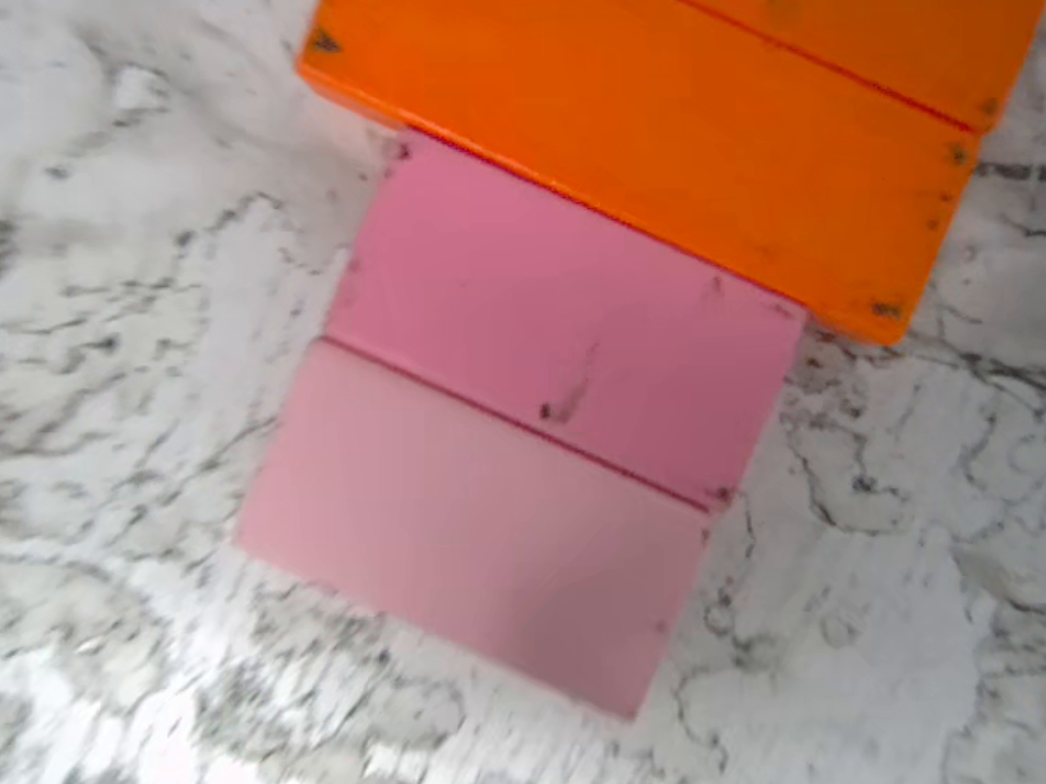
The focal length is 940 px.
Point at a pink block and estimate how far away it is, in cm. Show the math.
Position in the image: (423, 507)
Endpoints: (274, 441), (677, 618)
Span in the image = √((677 - 274)² + (618 - 441)²) = 440 px
True span ≈ 5.9 cm
Depth = focal length · true span / span in the image = 940 · 5.9 / 440 = 12.6 cm
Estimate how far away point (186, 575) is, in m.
0.143
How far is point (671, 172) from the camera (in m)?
0.127
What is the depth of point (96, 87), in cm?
14.1
